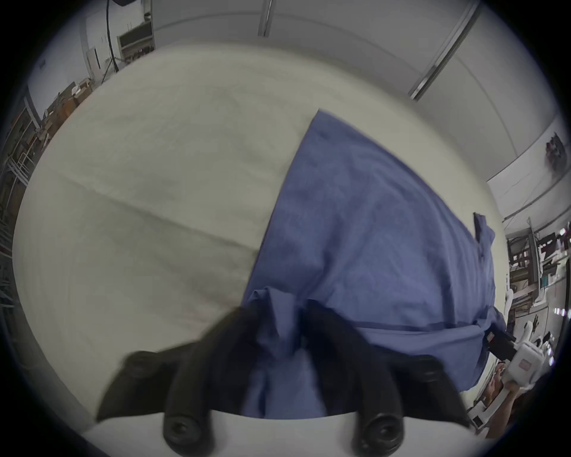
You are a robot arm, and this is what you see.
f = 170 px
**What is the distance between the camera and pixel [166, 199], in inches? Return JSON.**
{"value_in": 4.8}

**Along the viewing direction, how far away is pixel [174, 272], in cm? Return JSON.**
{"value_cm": 10.9}

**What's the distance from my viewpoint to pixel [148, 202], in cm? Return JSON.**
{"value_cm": 11.8}

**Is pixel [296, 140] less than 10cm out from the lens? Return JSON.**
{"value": false}

